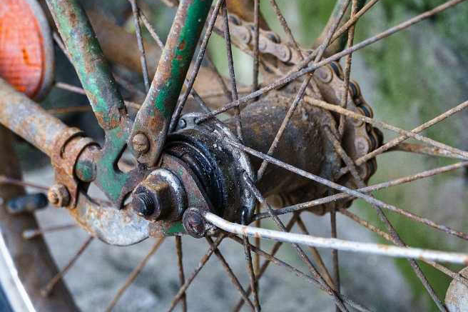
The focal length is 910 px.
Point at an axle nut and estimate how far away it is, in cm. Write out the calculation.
Location: (160, 197)
Edge pixels: (132, 198), (185, 195)
Size in the image = sqrt((185 - 132)**2 + (198 - 195)**2) = 53 px
Real size ~ 2.6 cm
Distance from the camera = focal length * real size / size in the image = 910 * 2.6 / 53 = 44.6 cm
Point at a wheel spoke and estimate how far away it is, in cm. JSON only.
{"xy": [378, 202], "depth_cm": 42.0}
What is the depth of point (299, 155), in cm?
50.2
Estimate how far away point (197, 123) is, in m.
0.458
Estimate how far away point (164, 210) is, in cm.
43.7
